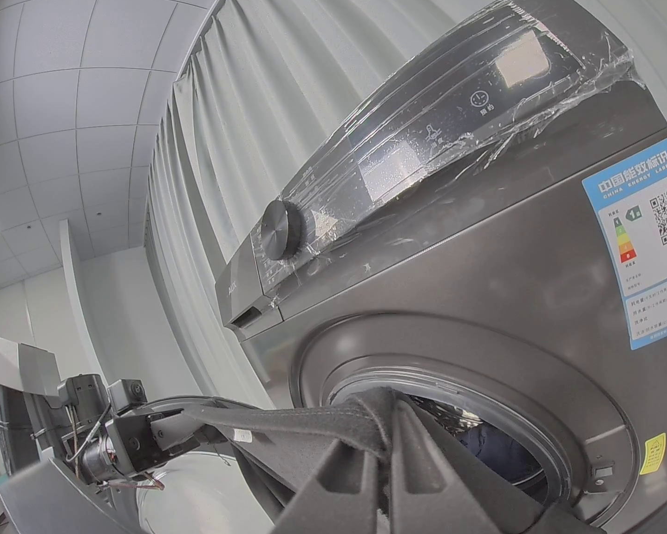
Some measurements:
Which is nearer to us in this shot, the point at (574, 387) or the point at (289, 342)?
point at (574, 387)

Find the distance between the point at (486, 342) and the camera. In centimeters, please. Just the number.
14.4

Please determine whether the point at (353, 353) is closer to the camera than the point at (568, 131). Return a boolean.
False

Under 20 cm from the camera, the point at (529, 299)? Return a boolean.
True

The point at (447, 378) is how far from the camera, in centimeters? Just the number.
17.7

